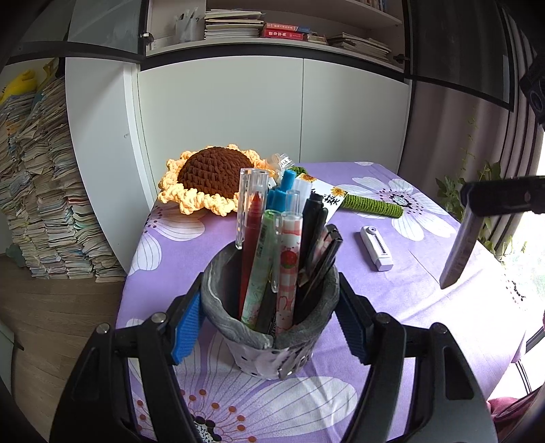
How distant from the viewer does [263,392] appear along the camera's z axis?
0.405 ft

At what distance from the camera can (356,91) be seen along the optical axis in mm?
622

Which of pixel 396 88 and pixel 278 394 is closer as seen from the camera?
pixel 278 394

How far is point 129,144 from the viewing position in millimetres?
476

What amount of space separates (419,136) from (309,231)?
1.011 m

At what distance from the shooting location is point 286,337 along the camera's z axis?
0.077 metres

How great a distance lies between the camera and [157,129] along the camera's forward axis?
0.537 m

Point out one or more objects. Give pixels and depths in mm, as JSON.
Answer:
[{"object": "purple flowered tablecloth", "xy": [426, 307], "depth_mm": 179}, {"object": "grey dotted pen holder", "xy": [266, 348], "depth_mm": 74}]

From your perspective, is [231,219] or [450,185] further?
[450,185]

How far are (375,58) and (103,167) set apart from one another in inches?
45.71

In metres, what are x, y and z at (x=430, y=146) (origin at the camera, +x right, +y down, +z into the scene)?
(0.705, -0.343, 0.698)

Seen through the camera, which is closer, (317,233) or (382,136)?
(317,233)

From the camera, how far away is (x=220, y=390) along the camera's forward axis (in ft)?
0.401

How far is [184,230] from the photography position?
0.965 feet

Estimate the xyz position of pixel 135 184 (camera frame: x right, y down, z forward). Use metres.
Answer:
(-0.437, -0.122, 0.549)

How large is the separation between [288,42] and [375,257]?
676 mm

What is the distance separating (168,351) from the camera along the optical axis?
0.060 metres

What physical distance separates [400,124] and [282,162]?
29.64 inches
